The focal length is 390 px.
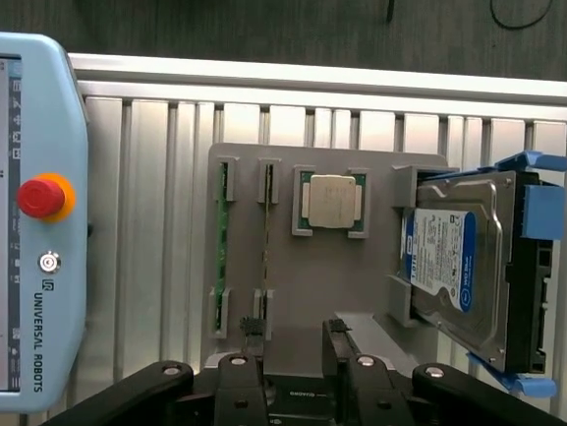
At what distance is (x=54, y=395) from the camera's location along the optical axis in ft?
0.993

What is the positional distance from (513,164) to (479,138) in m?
0.165

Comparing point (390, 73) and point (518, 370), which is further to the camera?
point (390, 73)

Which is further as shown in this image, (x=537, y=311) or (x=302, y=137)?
(x=302, y=137)

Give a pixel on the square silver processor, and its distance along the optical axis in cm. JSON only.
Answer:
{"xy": [331, 202], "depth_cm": 32.1}

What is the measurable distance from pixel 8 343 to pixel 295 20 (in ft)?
3.764

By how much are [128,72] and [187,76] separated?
1.99 inches

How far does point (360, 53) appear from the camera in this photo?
119.2 cm

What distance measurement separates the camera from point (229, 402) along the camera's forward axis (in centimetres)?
8.6

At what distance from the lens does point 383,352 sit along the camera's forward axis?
255 millimetres

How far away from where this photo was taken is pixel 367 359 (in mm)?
113

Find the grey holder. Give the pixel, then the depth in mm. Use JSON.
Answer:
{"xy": [357, 274], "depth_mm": 338}

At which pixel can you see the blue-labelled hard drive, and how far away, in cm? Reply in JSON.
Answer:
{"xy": [445, 265], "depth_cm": 25.3}

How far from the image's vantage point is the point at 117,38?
1.146 metres

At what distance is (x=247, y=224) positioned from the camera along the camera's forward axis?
0.331 metres

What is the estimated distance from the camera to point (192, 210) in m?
0.336

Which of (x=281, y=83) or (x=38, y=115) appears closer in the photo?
(x=38, y=115)

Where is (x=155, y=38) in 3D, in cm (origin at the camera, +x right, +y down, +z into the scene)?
(-38.6, -52.6, 115.2)

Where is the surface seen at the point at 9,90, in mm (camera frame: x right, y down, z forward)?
(-209, -94, 288)

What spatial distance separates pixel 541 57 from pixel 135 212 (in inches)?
55.35
